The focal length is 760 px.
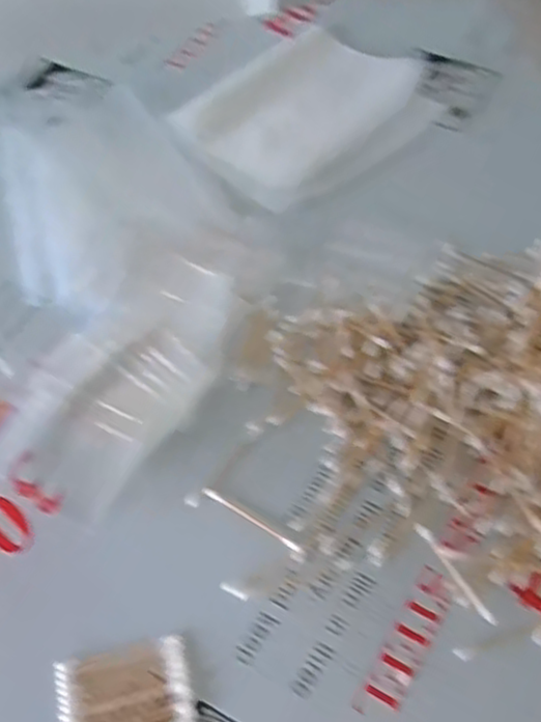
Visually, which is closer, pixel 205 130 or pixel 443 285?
pixel 443 285

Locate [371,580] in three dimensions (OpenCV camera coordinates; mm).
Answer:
(61, 131, 450)

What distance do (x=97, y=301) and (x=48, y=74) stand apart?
0.279 m

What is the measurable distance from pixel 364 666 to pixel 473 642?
0.064 meters

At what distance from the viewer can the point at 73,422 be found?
0.513 metres

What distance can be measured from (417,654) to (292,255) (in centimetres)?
30.3

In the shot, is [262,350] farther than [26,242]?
No

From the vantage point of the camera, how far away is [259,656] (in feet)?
1.400

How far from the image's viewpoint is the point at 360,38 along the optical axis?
74.7 cm

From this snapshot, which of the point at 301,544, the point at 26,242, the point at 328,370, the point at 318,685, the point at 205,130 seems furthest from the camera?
the point at 205,130

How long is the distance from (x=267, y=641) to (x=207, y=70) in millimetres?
513

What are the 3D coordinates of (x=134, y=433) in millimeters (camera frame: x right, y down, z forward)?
(-90, 48, 502)

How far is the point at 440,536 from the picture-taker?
462 mm

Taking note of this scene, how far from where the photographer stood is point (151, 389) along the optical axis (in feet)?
1.700

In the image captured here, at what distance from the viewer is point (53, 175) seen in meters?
0.633

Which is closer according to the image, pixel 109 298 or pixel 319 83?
pixel 109 298

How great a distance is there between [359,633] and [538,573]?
11.4cm

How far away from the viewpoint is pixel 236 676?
0.421 metres

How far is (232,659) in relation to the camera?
0.426 metres

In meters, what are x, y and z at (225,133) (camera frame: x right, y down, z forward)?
(-0.038, -0.192, 0.664)

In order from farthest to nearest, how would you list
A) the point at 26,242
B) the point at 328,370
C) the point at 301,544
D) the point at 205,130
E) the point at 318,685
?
the point at 205,130, the point at 26,242, the point at 328,370, the point at 301,544, the point at 318,685

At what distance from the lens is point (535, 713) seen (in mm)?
405

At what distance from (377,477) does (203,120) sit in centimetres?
36.1
